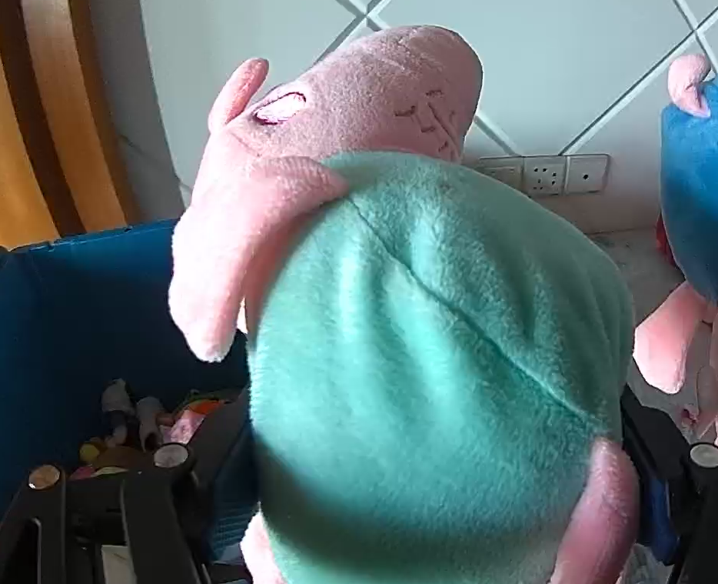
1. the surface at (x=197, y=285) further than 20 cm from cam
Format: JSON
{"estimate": false}
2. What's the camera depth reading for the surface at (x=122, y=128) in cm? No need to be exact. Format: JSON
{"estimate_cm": 72}
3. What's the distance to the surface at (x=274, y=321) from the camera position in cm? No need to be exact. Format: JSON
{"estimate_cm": 9}
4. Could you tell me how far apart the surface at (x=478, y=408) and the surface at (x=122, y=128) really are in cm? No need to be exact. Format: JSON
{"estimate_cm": 84}
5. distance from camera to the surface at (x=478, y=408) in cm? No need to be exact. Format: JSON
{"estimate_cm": 7}
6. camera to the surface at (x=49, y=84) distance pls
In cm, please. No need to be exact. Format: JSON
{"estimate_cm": 56}
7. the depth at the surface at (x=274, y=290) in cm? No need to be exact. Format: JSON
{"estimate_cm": 9}
